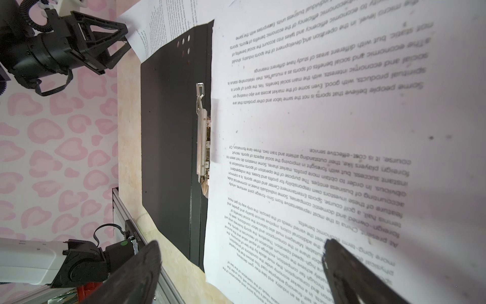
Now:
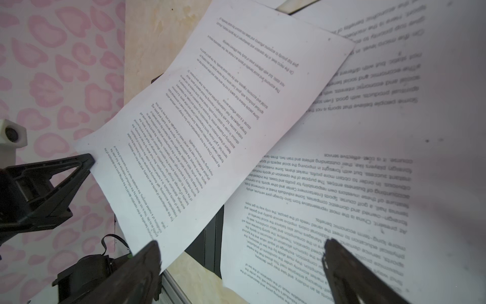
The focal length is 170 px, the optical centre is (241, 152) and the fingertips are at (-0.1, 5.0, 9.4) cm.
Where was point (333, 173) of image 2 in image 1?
[318, 172]
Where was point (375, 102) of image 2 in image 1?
[370, 88]
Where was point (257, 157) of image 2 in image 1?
[239, 150]
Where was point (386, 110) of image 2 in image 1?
[384, 99]
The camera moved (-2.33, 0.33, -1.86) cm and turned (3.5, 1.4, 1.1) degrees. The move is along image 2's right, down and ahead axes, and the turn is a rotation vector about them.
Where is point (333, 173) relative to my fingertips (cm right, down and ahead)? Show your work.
In image 1: (318, 172)
Lens distortion: small
Without the rotation = (318, 172) rotated by (-3.5, -1.4, -1.1) degrees = (314, 181)
Shift in x = 314 − 333 = -19 px
Pixels from centre = 314 − 241 = 73 px
Depth = (focal length × move right − pixels from centre × move ahead) ÷ shift = (170 × (-2.33) − 73 × (-1.86)) ÷ (-19) = (-396.1 − (-135.78)) ÷ (-19) = -260.32 ÷ (-19) = 13.7 cm
Right of the camera = (x − centre x) × depth ÷ focal length = (333 − 241) × 13.7 ÷ 170 = 7.4 cm
Down from the camera = (y − centre y) × depth ÷ focal length = (173 − 152) × 13.7 ÷ 170 = 1.7 cm
Offset = (right, down, depth) − fingertips = (7.4, 1.7, 13.7) − (-0.1, 5.0, 9.4) = (7.5, -3.3, 4.3) cm
Between the fingers? no
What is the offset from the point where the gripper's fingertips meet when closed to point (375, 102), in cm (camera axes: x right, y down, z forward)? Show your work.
In image 1: (370, 88)
Lens distortion: small
Without the rotation = (370, 88) rotated by (-3.5, -1.4, -1.1) degrees = (360, 98)
Shift in x = 360 − 375 = -15 px
Pixels from centre = 360 − 241 = 119 px
Depth = (focal length × move right − pixels from centre × move ahead) ÷ shift = (170 × (-2.33) − 119 × (-1.86)) ÷ (-15) = (-396.1 − (-221.34)) ÷ (-15) = -174.76 ÷ (-15) = 11.7 cm
Right of the camera ≈ 9.2 cm
Down from the camera ≈ -3.2 cm
Offset = (right, down, depth) − fingertips = (9.2, -3.2, 11.7) − (-0.1, 5.0, 9.4) = (9.3, -8.2, 2.3) cm
Between the fingers? no
